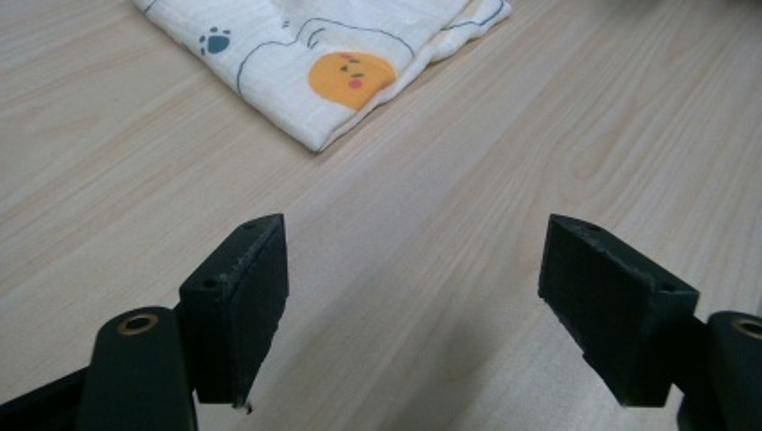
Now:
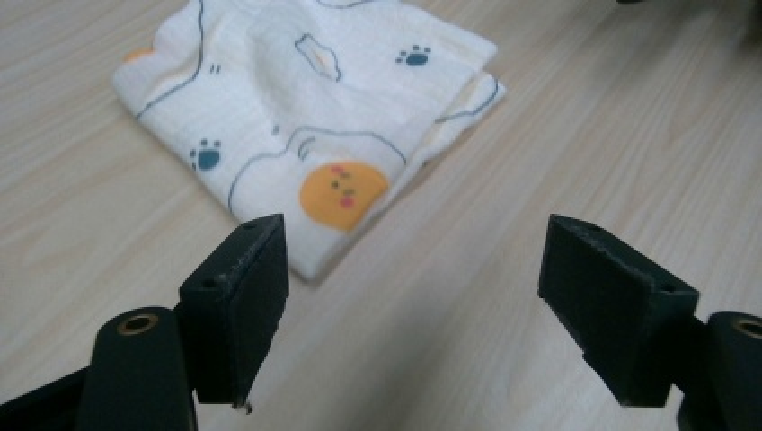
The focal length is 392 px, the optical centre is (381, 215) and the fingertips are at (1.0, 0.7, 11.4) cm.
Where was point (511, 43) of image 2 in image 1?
out of view
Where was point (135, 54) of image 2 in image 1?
out of view
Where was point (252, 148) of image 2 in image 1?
[262, 36]
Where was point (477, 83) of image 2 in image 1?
[484, 0]
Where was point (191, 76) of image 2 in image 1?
out of view
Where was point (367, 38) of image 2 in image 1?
out of view
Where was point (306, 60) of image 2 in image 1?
out of view
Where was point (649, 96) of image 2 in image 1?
[651, 20]
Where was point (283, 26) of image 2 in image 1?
out of view
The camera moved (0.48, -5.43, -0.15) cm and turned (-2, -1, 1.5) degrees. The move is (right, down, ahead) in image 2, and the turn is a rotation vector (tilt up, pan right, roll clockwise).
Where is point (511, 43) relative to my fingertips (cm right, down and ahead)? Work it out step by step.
Same point in image 1: out of view, so can't triangulate
Depth ≈ 22.8 cm
Right of the camera = (x − centre x) × depth / focal length = (511 − 381) × 22.8 / 392 = 7.6 cm
Down from the camera = (y − centre y) × depth / focal length = (43 − 215) × 22.8 / 392 = -10.0 cm
Offset = (right, down, depth) − fingertips = (7.6, -10.0, 22.8) − (1.0, 0.7, 11.4) = (6.6, -10.7, 11.4) cm
Between the fingers? no
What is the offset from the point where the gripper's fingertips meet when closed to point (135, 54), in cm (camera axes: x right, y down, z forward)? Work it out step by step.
Same point in image 1: out of view, so can't triangulate
Depth ≈ 19.3 cm
Right of the camera ≈ -12.3 cm
Down from the camera ≈ -8.0 cm
Offset = (right, down, depth) − fingertips = (-12.3, -8.0, 19.3) − (1.0, 0.7, 11.4) = (-13.3, -8.7, 7.9) cm
Between the fingers? no
